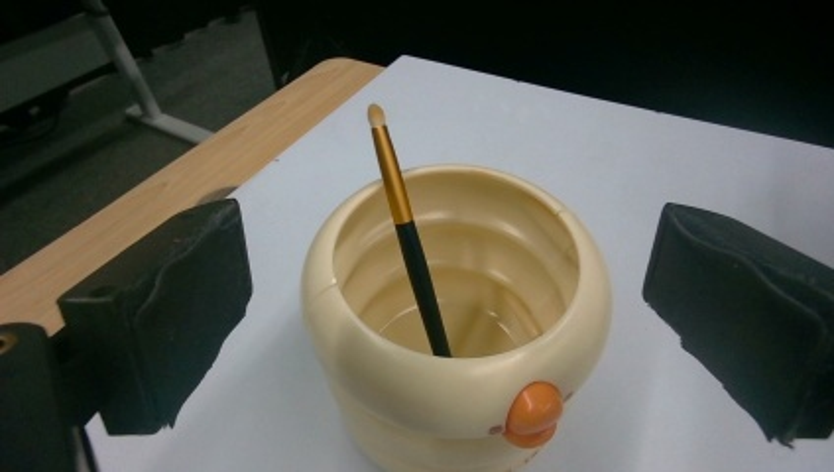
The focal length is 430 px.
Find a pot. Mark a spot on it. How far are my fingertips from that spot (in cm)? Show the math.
Where the fingertips would meet: pixel (435, 217), depth ≈ 10.8 cm
Pot: pixel (394, 384), depth ≈ 11.4 cm
Ahead = object depth - fingertip depth = 11.4 - 10.8 = 0.6 cm
Right of the fingertips ≈ -1.1 cm
Down from the fingertips ≈ 4.4 cm
Total distance = √(ahead² + right² + down²) = √(0.6² + (-1.1)² + 4.4²) = 4.6 cm
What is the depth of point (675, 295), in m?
0.081
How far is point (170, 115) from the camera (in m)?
1.599
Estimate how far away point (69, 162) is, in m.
1.419
